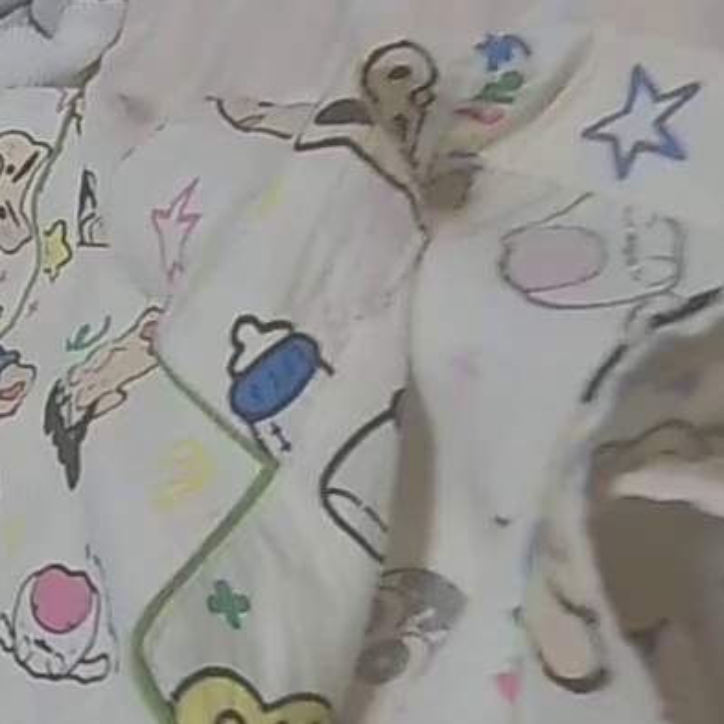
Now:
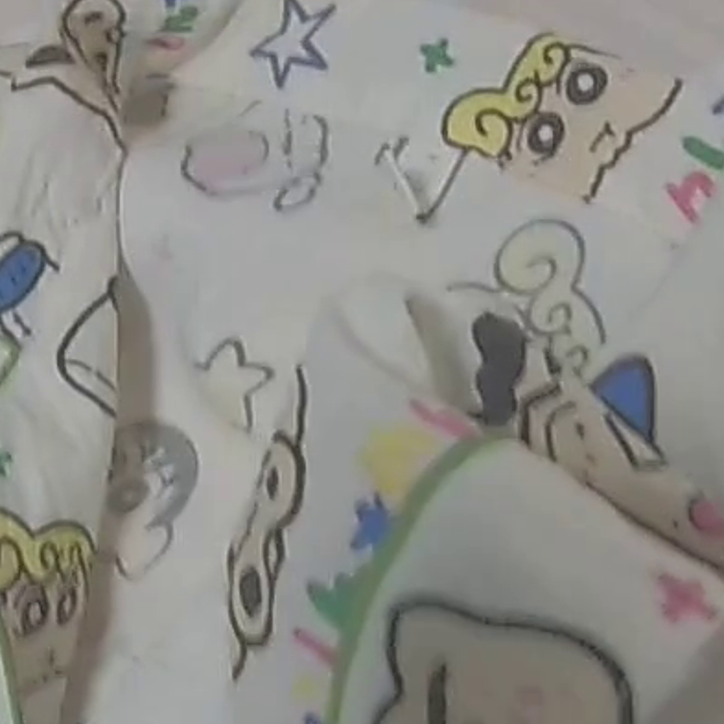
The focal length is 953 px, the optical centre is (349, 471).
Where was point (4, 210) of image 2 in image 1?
[273, 294]
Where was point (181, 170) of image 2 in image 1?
[497, 268]
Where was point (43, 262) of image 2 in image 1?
[314, 363]
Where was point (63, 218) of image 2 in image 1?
[344, 311]
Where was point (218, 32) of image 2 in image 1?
[545, 106]
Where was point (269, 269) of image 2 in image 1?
[608, 407]
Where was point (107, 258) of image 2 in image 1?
[393, 367]
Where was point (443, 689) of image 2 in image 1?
moved
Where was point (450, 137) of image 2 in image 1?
out of view
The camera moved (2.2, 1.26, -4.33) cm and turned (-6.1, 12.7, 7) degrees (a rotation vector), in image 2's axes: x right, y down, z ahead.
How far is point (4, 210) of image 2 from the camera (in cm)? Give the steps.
Match in image 1: (273, 294)
Lens distortion: too large to triangulate
Depth by eye ≈ 20.2 cm
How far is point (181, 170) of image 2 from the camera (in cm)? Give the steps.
Match in image 1: (497, 268)
Lens distortion: too large to triangulate
Depth by eye ≈ 21.0 cm
